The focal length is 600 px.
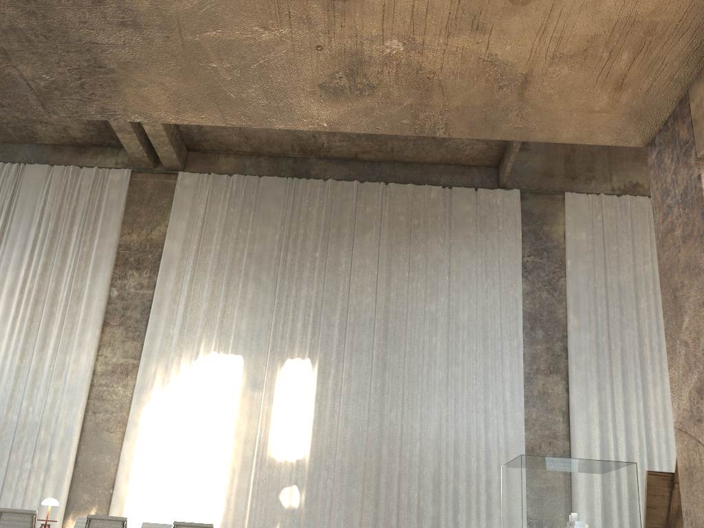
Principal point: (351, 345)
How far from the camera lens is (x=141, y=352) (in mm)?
12495

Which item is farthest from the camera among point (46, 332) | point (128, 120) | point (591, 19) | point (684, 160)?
point (46, 332)

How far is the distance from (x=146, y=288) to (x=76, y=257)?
1682 mm

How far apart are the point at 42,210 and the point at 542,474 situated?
50472mm

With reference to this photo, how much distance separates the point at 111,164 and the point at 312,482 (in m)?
8.71

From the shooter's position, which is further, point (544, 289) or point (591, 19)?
point (544, 289)

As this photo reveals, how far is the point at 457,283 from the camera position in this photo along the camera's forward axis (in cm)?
1269

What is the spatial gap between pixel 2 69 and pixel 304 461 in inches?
340

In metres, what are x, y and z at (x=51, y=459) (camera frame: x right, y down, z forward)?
(-5.78, 2.19, 11.61)

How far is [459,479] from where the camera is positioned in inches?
447

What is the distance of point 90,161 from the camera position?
14.0 meters

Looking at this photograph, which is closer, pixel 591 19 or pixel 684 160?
pixel 591 19

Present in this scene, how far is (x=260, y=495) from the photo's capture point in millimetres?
11313

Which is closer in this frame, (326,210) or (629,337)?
(629,337)

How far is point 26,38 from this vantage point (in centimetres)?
391

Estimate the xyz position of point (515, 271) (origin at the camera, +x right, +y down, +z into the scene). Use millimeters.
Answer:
(3455, -1576, 12784)

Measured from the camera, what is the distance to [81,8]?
3.66m

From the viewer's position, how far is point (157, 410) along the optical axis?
12.0 metres

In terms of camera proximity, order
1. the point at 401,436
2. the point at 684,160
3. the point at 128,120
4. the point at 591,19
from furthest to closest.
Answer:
the point at 401,436 → the point at 128,120 → the point at 684,160 → the point at 591,19

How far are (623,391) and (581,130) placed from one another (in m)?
8.78

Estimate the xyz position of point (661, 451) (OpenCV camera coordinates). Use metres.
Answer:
(5.88, 2.01, 11.50)

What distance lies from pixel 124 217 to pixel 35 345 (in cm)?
337

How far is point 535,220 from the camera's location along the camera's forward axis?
43.7ft
